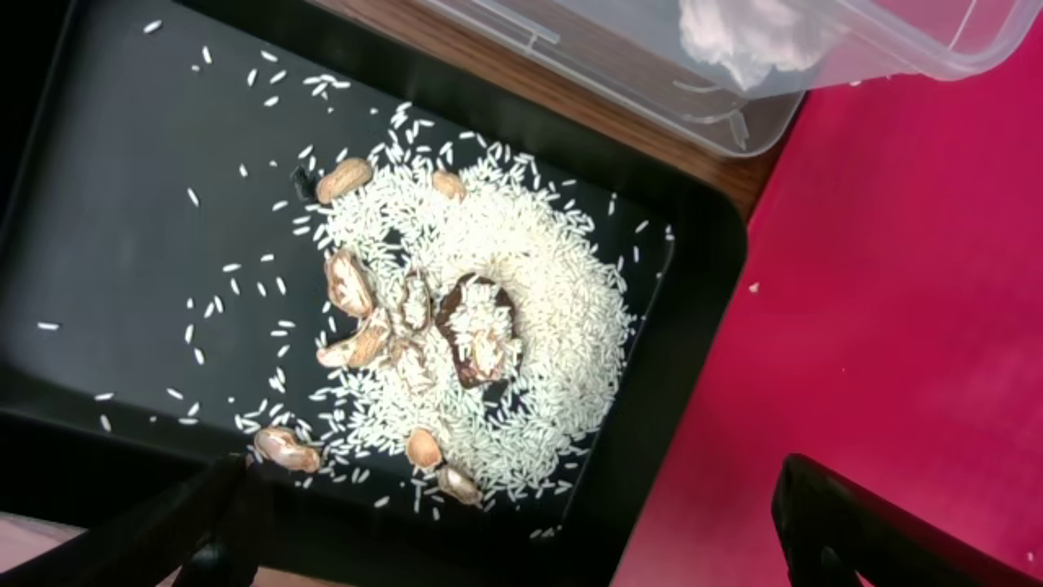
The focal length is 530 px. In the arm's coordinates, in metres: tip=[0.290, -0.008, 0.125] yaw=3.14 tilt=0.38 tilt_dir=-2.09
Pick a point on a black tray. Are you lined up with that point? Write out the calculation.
Black tray: pixel (131, 196)
Spot straight below the gripper: (465, 351)
Offset right in the picture ~ -0.120 m
Offset up in the picture ~ 0.057 m
Picture right, in the arm's axes = (cos(yaw), sin(yaw)) = (cos(3.14), sin(3.14)) = (-1.000, 0.002)
Picture up, in the arm's axes = (-sin(yaw), cos(yaw)) = (-0.002, -1.000)
Move = offset right * picture right + offset up * picture up = -0.120 * (-1.000, 0.002) + 0.057 * (-0.002, -1.000) = (0.120, -0.057) m
Target = tip + move = (0.290, -0.008) + (0.120, -0.057) = (0.410, -0.065) m
Length of the move = sqrt(0.120**2 + (-0.057)**2) = 0.133 m
Lined up (within 0.02 m)? 0.133 >= 0.02, so no
